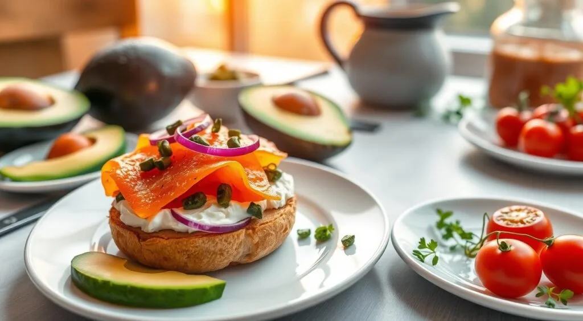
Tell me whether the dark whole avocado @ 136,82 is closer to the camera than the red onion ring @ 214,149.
No.
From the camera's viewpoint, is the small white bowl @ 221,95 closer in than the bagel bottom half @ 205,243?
No.
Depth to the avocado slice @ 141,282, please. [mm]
Somewhere near 459mm.
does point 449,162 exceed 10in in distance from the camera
Yes.
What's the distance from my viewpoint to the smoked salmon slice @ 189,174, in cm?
Around 49.7cm.
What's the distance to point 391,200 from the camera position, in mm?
The camera is 643mm from point 391,200.
